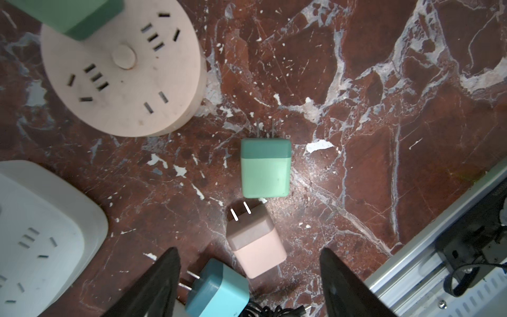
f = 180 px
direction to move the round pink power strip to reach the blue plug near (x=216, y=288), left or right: right
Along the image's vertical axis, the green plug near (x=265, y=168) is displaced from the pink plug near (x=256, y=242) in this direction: up.
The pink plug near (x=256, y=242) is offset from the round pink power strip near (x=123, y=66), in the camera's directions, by 91 millimeters right, 126 millimeters down and 31 millimeters forward.
